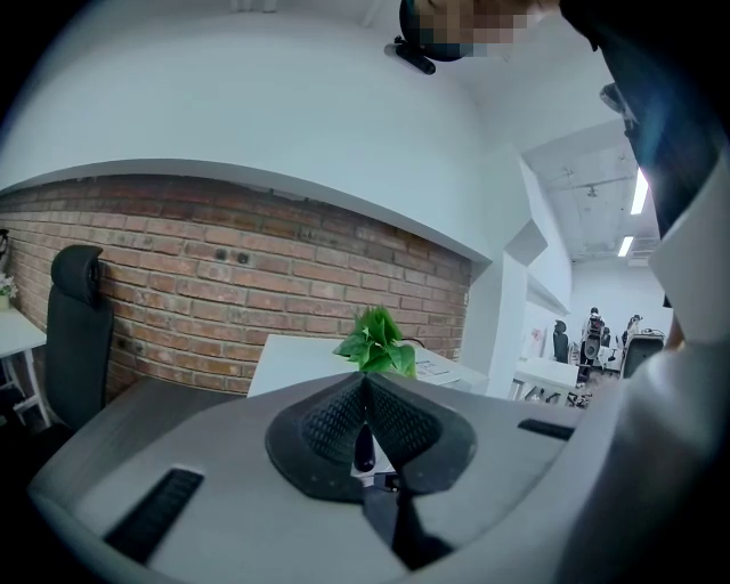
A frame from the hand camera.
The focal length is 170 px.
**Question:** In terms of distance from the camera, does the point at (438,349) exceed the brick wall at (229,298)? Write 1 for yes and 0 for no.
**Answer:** 1

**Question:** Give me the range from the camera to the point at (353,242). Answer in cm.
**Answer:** 60.4 cm

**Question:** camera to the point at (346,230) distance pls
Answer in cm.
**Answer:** 59.1 cm

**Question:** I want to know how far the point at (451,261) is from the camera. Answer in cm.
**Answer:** 83.7 cm

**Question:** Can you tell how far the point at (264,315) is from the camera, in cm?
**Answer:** 48.0 cm

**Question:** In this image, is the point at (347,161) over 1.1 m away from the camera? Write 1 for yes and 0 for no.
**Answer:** 0

